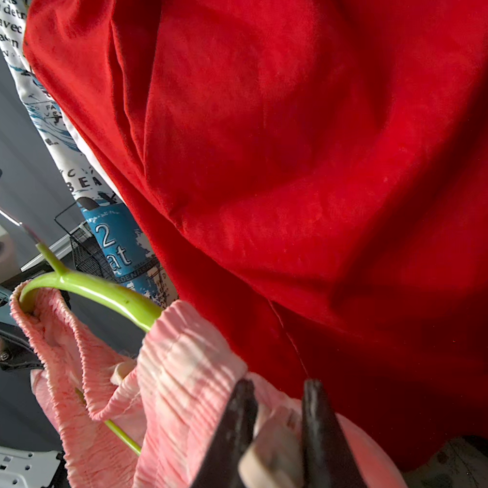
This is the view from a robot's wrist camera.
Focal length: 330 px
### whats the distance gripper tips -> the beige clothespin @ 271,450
0.029 metres in a straight line.

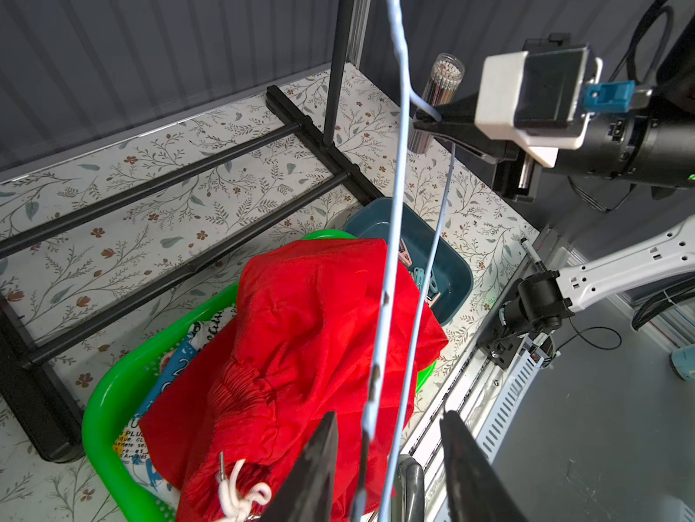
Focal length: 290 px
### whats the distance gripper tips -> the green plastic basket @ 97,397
0.370 metres in a straight line.

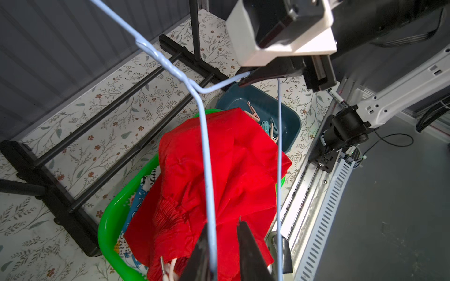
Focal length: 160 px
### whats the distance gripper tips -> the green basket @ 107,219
0.323 metres in a straight line.

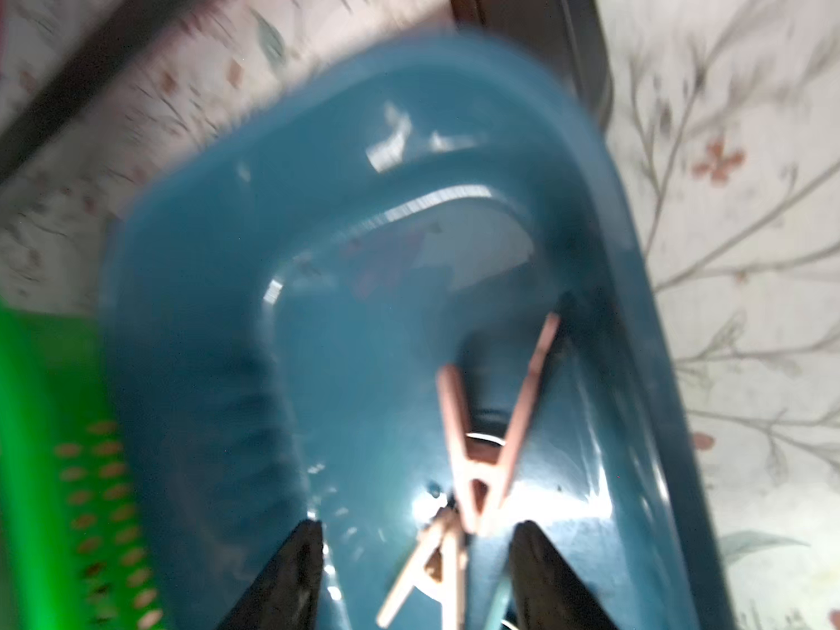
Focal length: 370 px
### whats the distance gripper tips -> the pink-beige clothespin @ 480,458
0.040 metres in a straight line.

